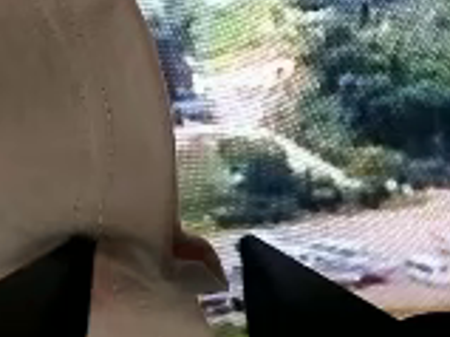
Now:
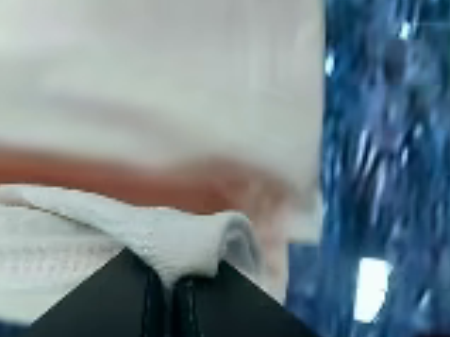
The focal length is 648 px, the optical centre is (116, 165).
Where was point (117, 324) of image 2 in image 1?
on the gripper
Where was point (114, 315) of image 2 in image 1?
on the gripper
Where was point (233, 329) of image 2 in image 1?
on the gripper
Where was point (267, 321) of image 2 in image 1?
on the gripper
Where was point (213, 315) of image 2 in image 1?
on the gripper
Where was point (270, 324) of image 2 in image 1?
on the gripper
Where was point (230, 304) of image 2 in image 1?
on the gripper
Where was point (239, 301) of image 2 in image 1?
on the gripper
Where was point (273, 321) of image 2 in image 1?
on the gripper
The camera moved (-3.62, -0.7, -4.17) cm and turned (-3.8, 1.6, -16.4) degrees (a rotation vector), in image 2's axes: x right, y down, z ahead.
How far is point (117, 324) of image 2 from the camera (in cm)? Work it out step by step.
Match in image 1: it moves with the camera, so can't triangulate
Estimated depth ≈ 11.0 cm
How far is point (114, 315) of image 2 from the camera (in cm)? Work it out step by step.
Match in image 1: it moves with the camera, so can't triangulate
Estimated depth ≈ 11.3 cm
